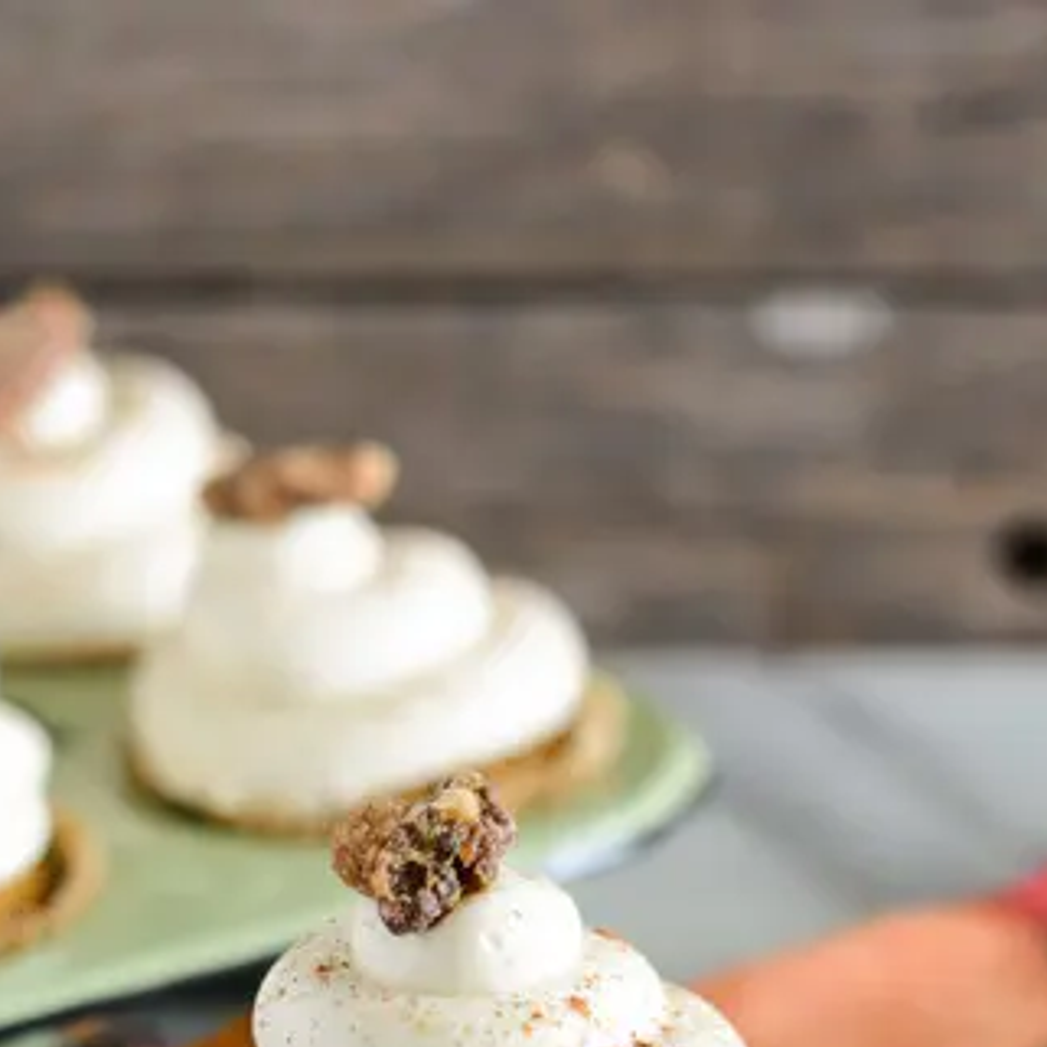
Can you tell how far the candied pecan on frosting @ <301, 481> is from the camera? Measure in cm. 63.8 cm
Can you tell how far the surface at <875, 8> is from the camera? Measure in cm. 81.3 cm
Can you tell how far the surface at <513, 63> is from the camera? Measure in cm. 81.6 cm
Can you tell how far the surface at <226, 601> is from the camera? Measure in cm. 63.6 cm
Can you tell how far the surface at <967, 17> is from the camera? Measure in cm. 81.4 cm
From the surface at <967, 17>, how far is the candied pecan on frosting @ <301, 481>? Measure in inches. 9.3 in
